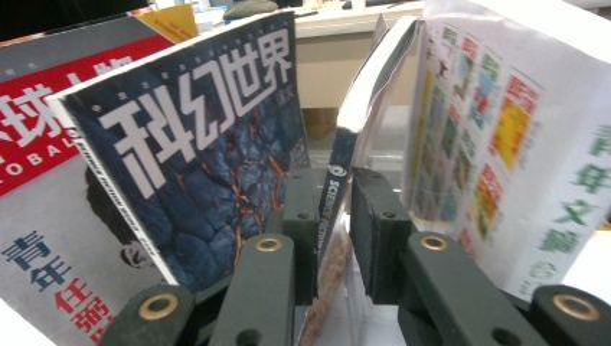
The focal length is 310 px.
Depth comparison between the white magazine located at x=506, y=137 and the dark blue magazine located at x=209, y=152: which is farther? The dark blue magazine
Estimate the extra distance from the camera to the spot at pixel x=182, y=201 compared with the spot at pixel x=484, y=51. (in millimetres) 36 mm
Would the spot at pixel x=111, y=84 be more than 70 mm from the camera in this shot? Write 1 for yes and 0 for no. 1
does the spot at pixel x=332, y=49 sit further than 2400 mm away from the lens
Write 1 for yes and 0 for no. 0
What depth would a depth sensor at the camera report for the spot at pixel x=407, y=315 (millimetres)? 75 mm
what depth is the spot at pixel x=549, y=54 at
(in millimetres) 74 mm
